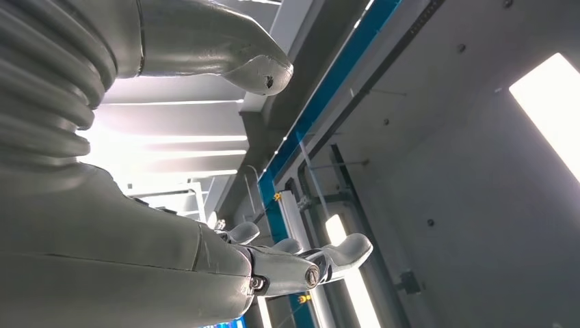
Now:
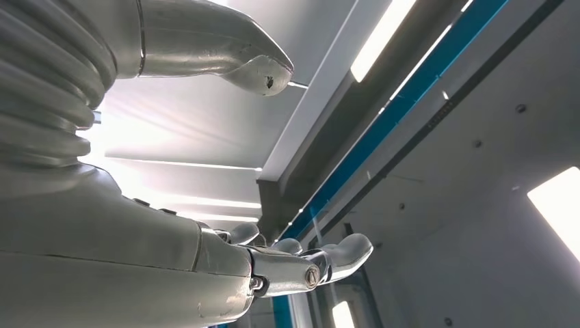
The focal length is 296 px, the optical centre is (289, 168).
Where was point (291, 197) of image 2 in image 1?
[276, 124]
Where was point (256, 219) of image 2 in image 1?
[244, 151]
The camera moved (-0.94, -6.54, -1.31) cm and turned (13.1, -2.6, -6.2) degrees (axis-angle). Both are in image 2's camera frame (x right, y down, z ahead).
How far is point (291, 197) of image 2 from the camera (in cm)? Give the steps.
Match in image 1: (276, 124)
Lens distortion: small
Corrected for the turn = (276, 124) rotated by (-13.1, 2.6, 6.2) degrees = (291, 192)
Shift in y = 192 - 197 = -5 px, too small to triangulate
Depth by eye ≈ 428.3 cm
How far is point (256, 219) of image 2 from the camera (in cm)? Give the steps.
Match in image 1: (244, 151)
Lens distortion: small
Corrected for the turn = (244, 151) rotated by (-13.1, 2.6, 6.2) degrees = (256, 215)
Shift in y = 215 - 219 = -4 px, too small to triangulate
Depth by eye ≈ 399.4 cm
